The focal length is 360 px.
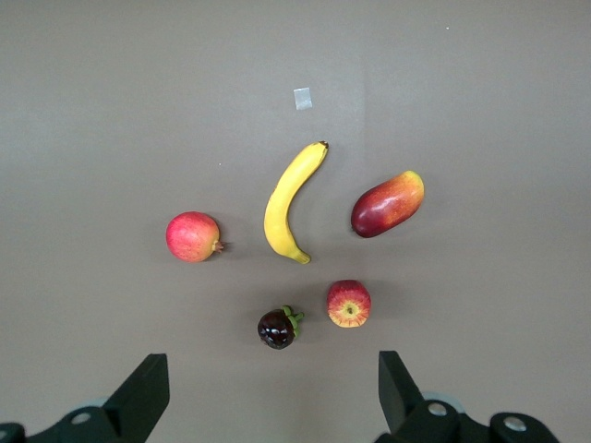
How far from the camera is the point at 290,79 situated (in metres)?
0.535

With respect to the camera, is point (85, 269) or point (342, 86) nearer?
point (342, 86)

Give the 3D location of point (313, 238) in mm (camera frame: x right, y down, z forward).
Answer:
(24, 21, 573)

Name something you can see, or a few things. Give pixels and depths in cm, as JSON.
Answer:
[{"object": "apple", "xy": [348, 303], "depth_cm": 52.4}, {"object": "banana", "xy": [279, 207], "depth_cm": 52.9}]

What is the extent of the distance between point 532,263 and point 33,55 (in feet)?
2.765

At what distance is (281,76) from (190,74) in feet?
0.456

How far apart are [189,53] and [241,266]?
0.339 metres

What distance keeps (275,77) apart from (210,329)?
1.390 feet

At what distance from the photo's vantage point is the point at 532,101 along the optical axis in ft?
1.694

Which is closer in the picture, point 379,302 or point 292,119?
point 292,119

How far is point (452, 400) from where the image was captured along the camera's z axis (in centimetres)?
60.2

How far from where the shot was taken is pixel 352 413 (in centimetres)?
61.9

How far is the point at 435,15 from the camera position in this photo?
50.7 centimetres

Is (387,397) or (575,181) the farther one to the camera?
(575,181)

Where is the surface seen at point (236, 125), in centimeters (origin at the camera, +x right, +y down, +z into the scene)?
(-9.5, -15.5, 55.2)

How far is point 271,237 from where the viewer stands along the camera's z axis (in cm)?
54.2

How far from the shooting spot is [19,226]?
603 mm

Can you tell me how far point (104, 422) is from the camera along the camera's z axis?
3.99 inches
